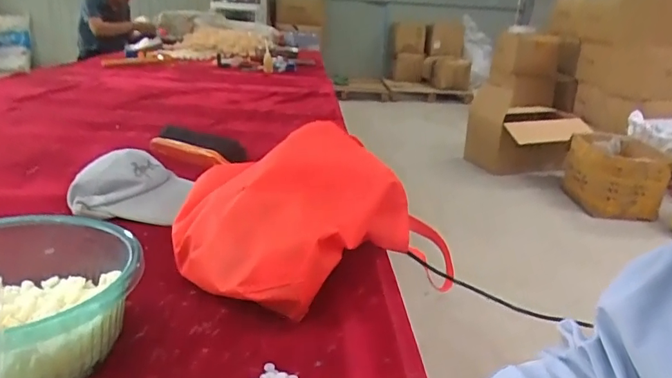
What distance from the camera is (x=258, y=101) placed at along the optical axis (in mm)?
1647

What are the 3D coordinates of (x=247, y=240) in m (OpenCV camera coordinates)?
(-0.094, 0.055, 0.517)

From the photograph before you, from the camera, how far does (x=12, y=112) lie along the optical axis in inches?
47.54

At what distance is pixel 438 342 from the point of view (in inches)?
63.73

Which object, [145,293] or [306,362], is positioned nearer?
[306,362]

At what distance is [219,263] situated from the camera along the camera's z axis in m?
0.505

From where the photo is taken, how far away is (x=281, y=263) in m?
0.493

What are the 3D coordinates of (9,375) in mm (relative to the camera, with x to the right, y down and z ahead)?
(-238, 136, 354)

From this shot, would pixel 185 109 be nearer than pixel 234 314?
No

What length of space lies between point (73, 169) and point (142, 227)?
1.004 feet

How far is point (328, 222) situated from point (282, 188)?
2.64 inches

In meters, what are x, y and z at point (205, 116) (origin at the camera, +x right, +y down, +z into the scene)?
(-0.321, -0.178, 1.191)

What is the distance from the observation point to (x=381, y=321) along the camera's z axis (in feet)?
1.749

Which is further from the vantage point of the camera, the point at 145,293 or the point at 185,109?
the point at 185,109

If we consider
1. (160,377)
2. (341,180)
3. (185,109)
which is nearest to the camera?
(160,377)

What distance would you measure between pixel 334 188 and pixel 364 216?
2.26 inches

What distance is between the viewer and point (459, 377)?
1.581 meters

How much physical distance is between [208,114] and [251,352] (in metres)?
0.844

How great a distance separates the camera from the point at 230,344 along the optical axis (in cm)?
47.0

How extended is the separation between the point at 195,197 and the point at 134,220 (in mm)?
111

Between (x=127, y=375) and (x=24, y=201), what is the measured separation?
1.397 feet

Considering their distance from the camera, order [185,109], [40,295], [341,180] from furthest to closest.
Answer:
[185,109] > [341,180] > [40,295]

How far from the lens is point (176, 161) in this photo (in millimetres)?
953
